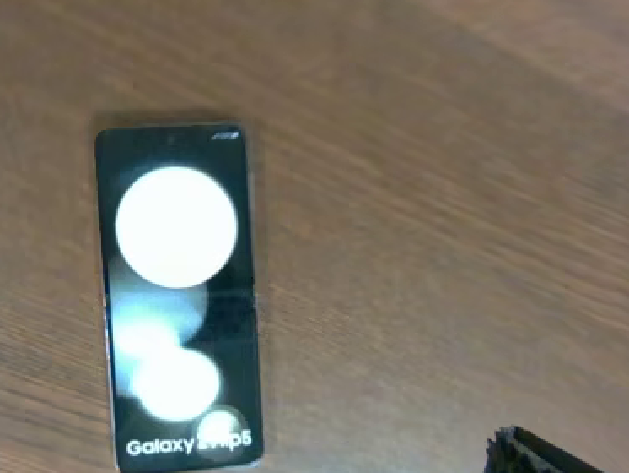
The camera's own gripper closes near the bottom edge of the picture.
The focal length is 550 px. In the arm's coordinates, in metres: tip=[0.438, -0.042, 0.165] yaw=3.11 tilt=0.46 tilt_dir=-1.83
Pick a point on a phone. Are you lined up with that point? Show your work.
Phone: at (171, 168)
Going straight down, the gripper lands at: (199, 325)
Offset right in the picture: about -0.015 m
Offset up in the picture: about 0.076 m
Picture right, in the arm's axes = (cos(yaw), sin(yaw)) = (cos(3.11), sin(3.11)) = (-1.000, 0.032)
Picture up, in the arm's axes = (-sin(yaw), cos(yaw)) = (-0.032, -1.000)
Move = offset right * picture right + offset up * picture up = -0.015 * (-1.000, 0.032) + 0.076 * (-0.032, -1.000) = (0.013, -0.076) m
Target = tip + move = (0.438, -0.042) + (0.013, -0.076) = (0.451, -0.118) m
Length of the move = sqrt(0.013^2 + (-0.076)^2) = 0.077 m
Lined up (within 0.02 m)? 0.077 >= 0.02, so no
